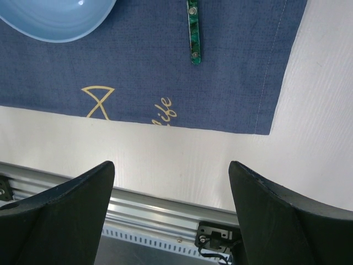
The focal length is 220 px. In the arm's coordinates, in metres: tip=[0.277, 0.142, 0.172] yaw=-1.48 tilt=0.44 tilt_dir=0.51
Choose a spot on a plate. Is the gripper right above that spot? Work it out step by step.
Plate: pixel (55, 19)
Going straight down, the gripper lands at: (194, 96)
Gap right in the image: about -0.175 m
Gap up in the image: about 0.089 m
Image right, in the arm's axes = (cos(yaw), sin(yaw)) = (cos(-1.48), sin(-1.48)) = (0.091, -0.996)
Image up, in the arm's axes = (-sin(yaw), cos(yaw)) = (0.996, 0.091)
Move = gap right * image right + gap up * image up = -0.175 * (0.091, -0.996) + 0.089 * (0.996, 0.091) = (0.073, 0.182) m
New position = tip + move = (0.277, 0.142) + (0.073, 0.182) = (0.350, 0.324) m
Distance to move = sqrt(0.073^2 + 0.182^2) = 0.196 m
Lined up (within 0.02 m)? 0.196 >= 0.02, so no
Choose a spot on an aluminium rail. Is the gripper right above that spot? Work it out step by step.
Aluminium rail: pixel (154, 212)
Going straight down, the gripper lands at: (194, 96)
Gap right in the image: about -0.066 m
Gap up in the image: about -0.242 m
Image right, in the arm's axes = (cos(yaw), sin(yaw)) = (cos(-1.48), sin(-1.48)) = (0.091, -0.996)
Image up, in the arm's axes = (-sin(yaw), cos(yaw)) = (0.996, 0.091)
Move = gap right * image right + gap up * image up = -0.066 * (0.091, -0.996) + (-0.242) * (0.996, 0.091) = (-0.247, 0.044) m
New position = tip + move = (0.277, 0.142) + (-0.247, 0.044) = (0.030, 0.186) m
Distance to move = sqrt((-0.247)^2 + 0.044^2) = 0.251 m
Lined up (within 0.02 m)? 0.251 >= 0.02, so no
